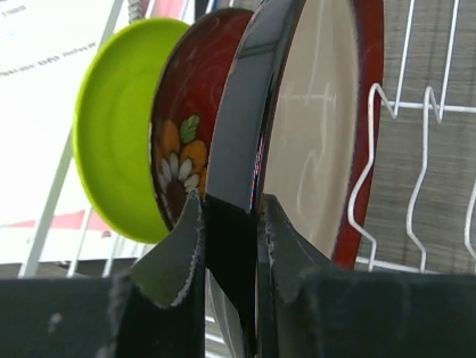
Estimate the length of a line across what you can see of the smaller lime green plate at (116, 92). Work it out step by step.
Actual span: about 13.0 cm
Edges: (114, 229), (136, 21)
Span in the image = sqrt((136 - 114)^2 + (229 - 21)^2) = 209 px
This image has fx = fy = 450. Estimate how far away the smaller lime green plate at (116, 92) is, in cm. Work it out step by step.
Depth = focal length * actual span / span in the image = 450 * 13.0 / 209 = 28.0 cm
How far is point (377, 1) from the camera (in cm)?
23.2
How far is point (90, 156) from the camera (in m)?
0.268
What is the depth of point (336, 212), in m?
0.264
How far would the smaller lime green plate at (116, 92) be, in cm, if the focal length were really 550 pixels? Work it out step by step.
Depth = focal length * actual span / span in the image = 550 * 13.0 / 209 = 34.2 cm
